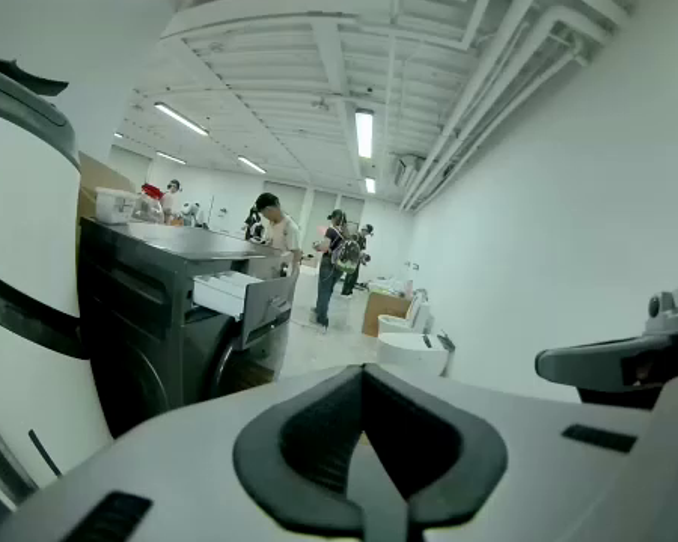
the spot at pixel 253,65 z-depth = 1.76 meters.
farther of the spot at pixel 434,151 and the spot at pixel 395,140 = The spot at pixel 395,140.
est. distance the spot at pixel 253,65 to the spot at pixel 395,140 = 1.97 meters.
depth of the spot at pixel 381,163 = 3.62 meters.
range to the spot at pixel 192,148 = 4.01 meters.
estimated 3D distance, the spot at pixel 490,246 to the spot at pixel 407,158 = 2.14 meters.
